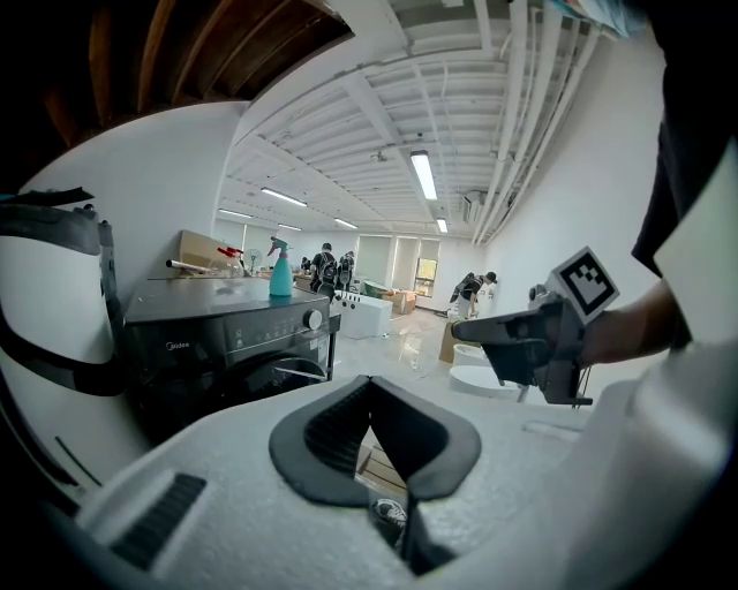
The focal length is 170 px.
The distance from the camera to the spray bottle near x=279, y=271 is 0.559 m.
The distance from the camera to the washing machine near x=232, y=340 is 0.332 m.
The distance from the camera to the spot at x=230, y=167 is 2.408 m.
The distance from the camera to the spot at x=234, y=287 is 0.551 m.
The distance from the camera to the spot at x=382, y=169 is 2.584 m.
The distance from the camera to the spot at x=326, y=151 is 2.196 m.
